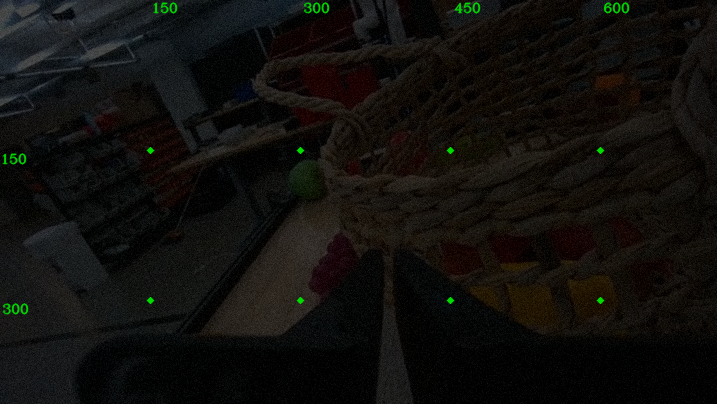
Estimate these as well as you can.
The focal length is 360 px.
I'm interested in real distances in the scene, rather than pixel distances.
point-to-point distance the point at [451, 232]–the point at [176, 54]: 554.8 cm.
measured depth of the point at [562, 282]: 12.9 cm.
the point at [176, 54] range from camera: 470.5 cm.
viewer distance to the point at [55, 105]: 449.2 cm.
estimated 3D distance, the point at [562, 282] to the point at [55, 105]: 599.0 cm.
